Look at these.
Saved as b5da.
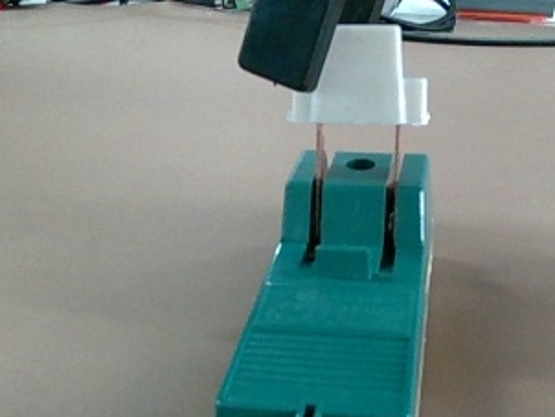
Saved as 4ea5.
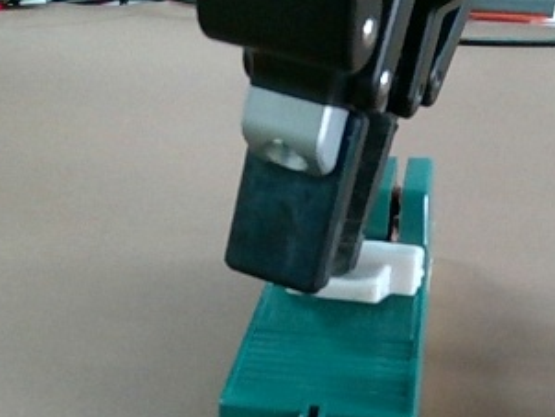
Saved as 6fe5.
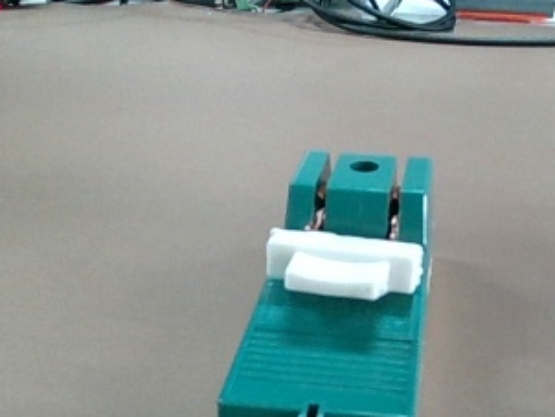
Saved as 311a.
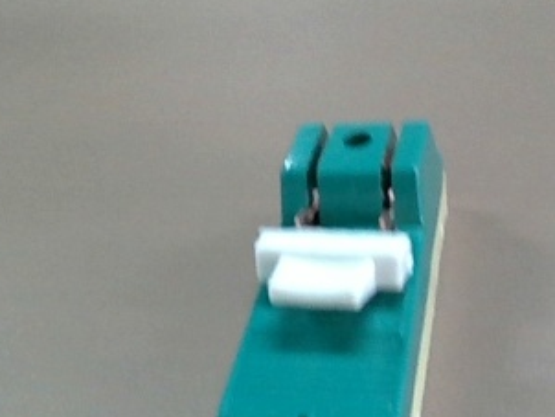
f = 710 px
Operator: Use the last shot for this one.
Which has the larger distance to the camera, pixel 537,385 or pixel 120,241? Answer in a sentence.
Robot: I'd go with pixel 120,241.
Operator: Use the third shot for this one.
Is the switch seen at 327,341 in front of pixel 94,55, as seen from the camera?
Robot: yes
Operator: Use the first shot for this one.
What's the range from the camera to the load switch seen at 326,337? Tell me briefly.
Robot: 172 millimetres or so.
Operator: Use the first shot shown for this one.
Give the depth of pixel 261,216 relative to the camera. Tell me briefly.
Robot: 299 millimetres from the camera.
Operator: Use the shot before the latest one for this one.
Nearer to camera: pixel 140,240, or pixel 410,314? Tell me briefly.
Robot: Going with pixel 410,314.
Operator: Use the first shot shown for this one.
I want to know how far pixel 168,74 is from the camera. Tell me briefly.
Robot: About 493 millimetres.
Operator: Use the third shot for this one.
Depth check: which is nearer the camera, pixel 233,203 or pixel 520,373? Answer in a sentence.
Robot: The closer one is pixel 520,373.
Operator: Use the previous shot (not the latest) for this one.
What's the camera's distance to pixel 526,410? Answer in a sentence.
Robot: I'd estimate 183 millimetres.
